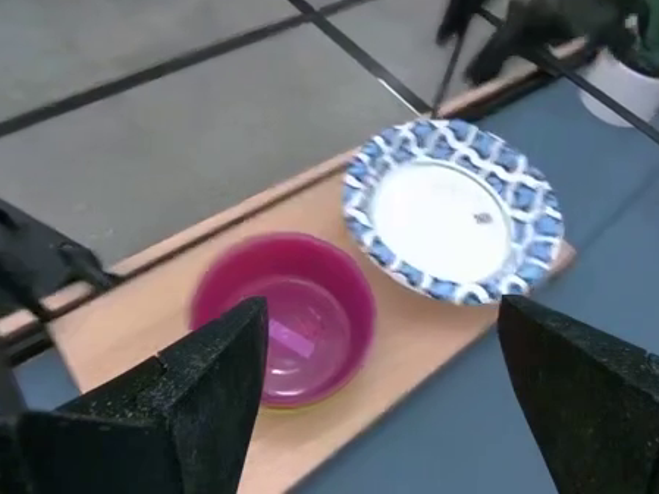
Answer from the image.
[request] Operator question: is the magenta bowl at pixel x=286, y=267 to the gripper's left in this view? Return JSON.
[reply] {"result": true}
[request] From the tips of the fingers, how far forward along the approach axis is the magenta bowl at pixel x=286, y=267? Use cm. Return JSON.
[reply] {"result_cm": 21.7}
